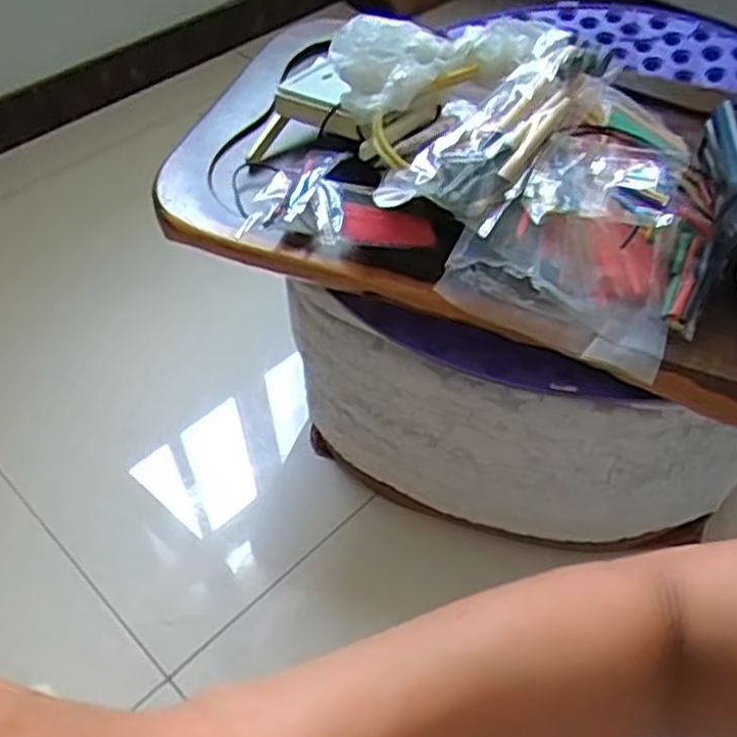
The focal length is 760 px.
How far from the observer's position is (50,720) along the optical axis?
0.590 feet

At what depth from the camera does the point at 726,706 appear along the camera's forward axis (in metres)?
0.282

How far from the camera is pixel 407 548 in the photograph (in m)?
0.868

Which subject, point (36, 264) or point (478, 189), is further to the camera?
point (36, 264)

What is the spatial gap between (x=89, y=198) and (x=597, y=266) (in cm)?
126.0

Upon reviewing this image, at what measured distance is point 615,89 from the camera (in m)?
0.684

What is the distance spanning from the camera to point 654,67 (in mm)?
852

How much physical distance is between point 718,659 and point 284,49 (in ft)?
2.258

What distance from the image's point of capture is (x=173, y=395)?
2061 millimetres

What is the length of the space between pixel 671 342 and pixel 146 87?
1123 mm

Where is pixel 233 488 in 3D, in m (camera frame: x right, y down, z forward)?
(-0.432, 0.383, 2.436)

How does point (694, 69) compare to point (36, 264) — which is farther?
point (36, 264)

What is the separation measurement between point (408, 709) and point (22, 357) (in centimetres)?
176.1

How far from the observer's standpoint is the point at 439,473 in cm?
72.4

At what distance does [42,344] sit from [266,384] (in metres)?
0.603

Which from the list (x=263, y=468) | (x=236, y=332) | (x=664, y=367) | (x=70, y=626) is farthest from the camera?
(x=263, y=468)

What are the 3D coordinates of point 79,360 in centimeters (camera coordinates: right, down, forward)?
(-70.6, -1.9, 186.0)

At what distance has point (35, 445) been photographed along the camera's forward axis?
192.3 centimetres

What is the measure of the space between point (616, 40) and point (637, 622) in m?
0.788

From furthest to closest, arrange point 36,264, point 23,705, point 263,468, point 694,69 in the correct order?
point 263,468 > point 36,264 > point 694,69 > point 23,705

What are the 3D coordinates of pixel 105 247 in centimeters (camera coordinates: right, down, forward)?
(-57.4, -26.4, 166.6)

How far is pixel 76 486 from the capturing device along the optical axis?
1.889 metres

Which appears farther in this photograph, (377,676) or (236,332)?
(236,332)
